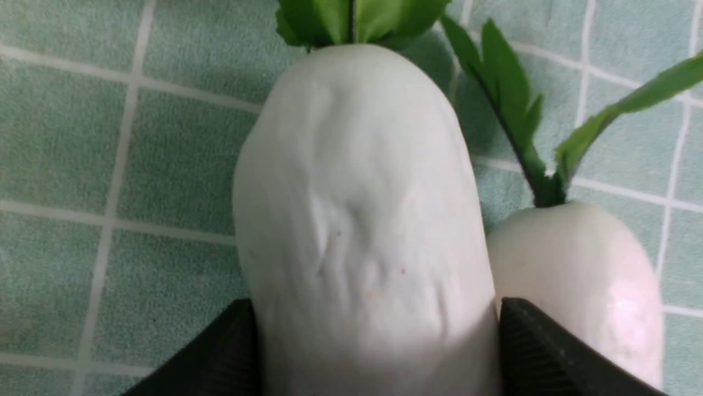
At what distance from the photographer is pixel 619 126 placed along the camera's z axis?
0.616 feet

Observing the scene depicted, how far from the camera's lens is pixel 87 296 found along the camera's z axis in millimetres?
140

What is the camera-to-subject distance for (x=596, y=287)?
12.5 centimetres

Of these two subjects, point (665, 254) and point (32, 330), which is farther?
point (665, 254)

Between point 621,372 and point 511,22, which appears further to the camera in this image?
point 511,22

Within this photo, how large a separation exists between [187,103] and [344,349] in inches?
3.61

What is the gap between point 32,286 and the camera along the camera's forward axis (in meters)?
0.136

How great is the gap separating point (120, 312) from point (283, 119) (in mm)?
83

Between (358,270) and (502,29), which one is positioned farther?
(502,29)

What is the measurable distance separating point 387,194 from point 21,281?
10.8 centimetres

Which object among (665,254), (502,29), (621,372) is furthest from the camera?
(665,254)

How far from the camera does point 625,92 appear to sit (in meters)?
0.188

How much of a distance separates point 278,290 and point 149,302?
2.63 inches

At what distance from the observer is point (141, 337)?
14.4 cm

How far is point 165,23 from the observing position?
14.3 centimetres

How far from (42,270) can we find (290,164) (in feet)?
0.288

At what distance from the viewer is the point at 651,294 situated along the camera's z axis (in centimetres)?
13.0

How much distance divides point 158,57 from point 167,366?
0.306 feet

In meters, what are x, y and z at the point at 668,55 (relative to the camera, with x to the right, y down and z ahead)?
(0.118, -0.058, 0.193)

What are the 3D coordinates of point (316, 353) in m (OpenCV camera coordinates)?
(-0.008, 0.027, 0.092)

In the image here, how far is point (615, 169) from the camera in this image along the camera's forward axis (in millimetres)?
188

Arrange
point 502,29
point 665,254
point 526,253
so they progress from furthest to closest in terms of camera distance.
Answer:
point 665,254 → point 502,29 → point 526,253

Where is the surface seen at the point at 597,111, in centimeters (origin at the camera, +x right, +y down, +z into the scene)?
(8.7, -3.5, 18.5)
